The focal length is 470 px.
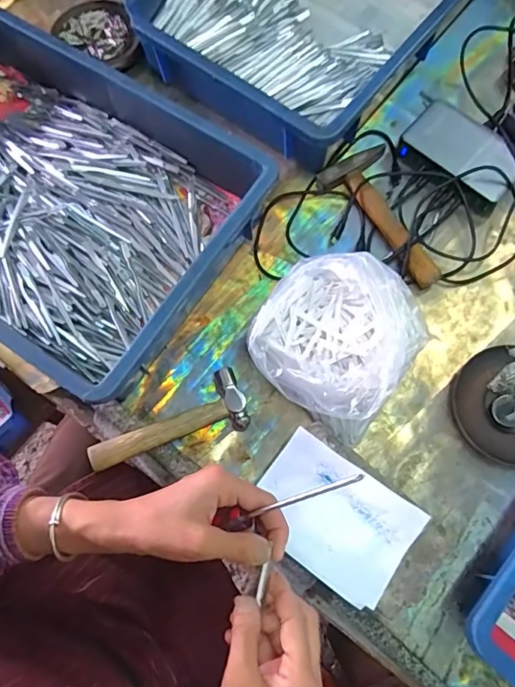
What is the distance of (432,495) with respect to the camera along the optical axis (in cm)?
42.9

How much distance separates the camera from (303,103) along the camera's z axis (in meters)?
0.529

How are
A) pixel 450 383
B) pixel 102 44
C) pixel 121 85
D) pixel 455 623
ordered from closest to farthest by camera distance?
1. pixel 455 623
2. pixel 450 383
3. pixel 121 85
4. pixel 102 44

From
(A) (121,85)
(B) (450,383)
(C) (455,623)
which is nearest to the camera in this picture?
(C) (455,623)

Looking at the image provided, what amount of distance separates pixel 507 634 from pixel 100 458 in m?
0.392

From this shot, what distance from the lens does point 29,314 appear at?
0.475 m

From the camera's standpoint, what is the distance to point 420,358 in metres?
0.470

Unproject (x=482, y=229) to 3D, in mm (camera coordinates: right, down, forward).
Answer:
(246, -119, 524)

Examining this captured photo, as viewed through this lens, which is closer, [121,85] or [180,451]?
[180,451]

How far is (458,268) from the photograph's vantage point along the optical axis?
1.649 ft

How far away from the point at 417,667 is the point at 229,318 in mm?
360

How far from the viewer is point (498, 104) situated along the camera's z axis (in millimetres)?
570

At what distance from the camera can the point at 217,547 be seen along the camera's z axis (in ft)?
1.007

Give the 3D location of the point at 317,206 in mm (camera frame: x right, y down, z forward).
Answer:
(67, -145, 536)

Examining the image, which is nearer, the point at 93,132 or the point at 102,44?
the point at 93,132

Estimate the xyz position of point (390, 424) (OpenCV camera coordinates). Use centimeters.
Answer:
(13.0, 8.3, 45.2)

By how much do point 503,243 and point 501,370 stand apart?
0.473 ft

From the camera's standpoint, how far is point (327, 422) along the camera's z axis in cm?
43.4

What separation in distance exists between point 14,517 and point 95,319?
0.214 m

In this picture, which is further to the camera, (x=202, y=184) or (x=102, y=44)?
(x=102, y=44)

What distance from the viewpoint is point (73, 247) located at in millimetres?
501

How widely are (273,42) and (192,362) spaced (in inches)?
14.73

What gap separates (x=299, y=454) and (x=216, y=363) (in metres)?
0.133
